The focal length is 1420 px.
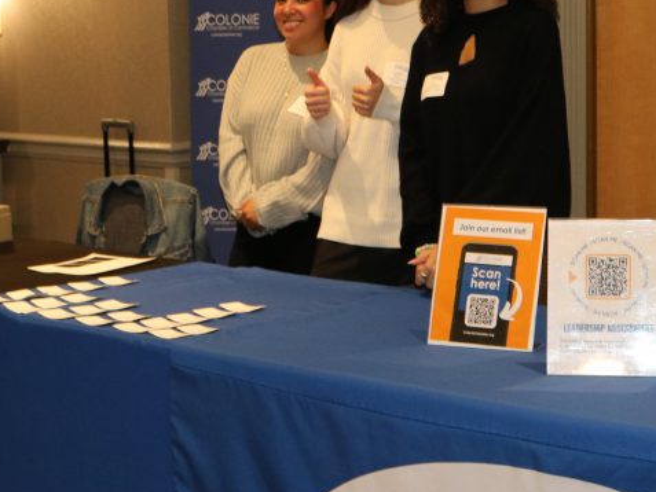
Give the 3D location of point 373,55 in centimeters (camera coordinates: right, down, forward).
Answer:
(10, -44, 327)

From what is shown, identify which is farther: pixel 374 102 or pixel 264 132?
pixel 264 132

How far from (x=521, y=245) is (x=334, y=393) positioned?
401 mm

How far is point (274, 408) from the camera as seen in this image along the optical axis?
223 cm

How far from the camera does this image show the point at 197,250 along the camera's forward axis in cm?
385

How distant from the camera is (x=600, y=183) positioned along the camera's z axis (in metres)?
4.73

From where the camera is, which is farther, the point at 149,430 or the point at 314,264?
the point at 314,264

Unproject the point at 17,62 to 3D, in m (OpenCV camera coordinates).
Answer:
(-1.31, -0.78, 5.97)

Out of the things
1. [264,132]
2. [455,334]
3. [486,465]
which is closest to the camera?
[486,465]

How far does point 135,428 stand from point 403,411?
61 centimetres

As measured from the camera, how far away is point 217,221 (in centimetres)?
510

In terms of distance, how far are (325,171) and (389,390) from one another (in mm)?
1621

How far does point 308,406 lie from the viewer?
2177mm

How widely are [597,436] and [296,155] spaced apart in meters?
1.99

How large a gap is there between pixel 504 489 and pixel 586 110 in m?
2.89

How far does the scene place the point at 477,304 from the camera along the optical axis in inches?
91.9

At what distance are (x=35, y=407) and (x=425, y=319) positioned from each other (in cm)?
75

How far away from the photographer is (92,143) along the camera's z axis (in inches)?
223

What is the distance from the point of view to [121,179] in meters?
3.83

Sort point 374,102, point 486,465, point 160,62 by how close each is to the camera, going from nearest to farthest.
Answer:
point 486,465
point 374,102
point 160,62

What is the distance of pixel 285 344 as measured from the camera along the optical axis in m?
2.39

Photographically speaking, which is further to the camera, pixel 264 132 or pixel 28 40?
pixel 28 40

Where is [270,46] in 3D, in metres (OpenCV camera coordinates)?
(-0.16, -0.54, 3.84)
